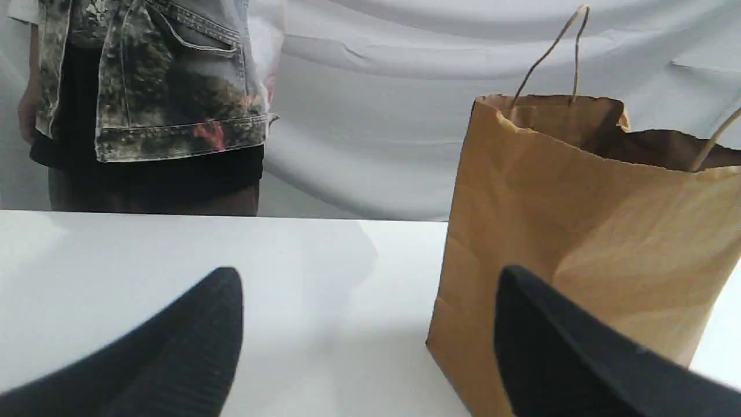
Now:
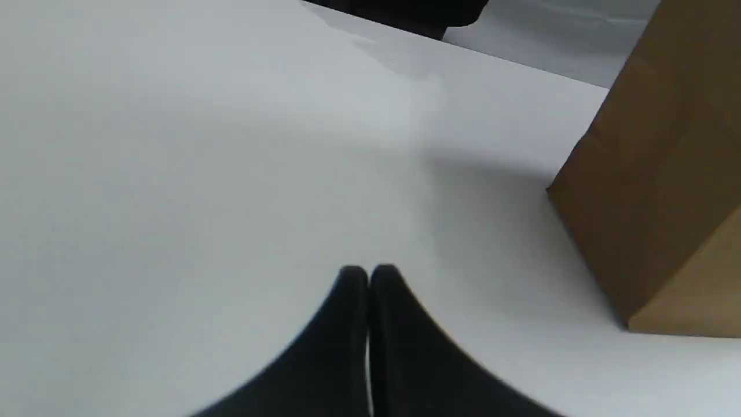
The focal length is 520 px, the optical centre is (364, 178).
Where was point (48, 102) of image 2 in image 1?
out of view
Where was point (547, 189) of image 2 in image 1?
[426, 342]
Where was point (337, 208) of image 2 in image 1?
out of view
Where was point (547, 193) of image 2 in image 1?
[426, 345]
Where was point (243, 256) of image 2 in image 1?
out of view
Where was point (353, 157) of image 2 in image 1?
[263, 364]
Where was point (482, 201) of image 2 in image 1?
[376, 371]
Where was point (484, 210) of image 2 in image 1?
[379, 379]
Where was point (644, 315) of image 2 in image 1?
out of view
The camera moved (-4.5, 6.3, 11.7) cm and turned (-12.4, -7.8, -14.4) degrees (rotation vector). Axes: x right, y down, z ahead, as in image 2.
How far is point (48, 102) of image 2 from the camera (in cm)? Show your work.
Same point in image 1: out of view, so can't triangulate
Estimated depth ≈ 38.2 cm
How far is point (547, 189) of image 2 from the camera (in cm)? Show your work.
Same point in image 1: (426, 342)
Lens distortion: small
Without the rotation = (426, 342) rotated by (12.4, 7.8, 14.4) degrees = (466, 246)
Disparity in x = 466 - 547 = -81 px
Pixels from centre = 466 - 364 = 102 px
Depth = (focal length · move right - pixels from centre · move ahead) / disparity = (520 · (-4.5) - 102 · 11.7) / (-81) = (-2340 - 1193.4) / (-81) = -3533.4 / (-81) = 43.6 cm
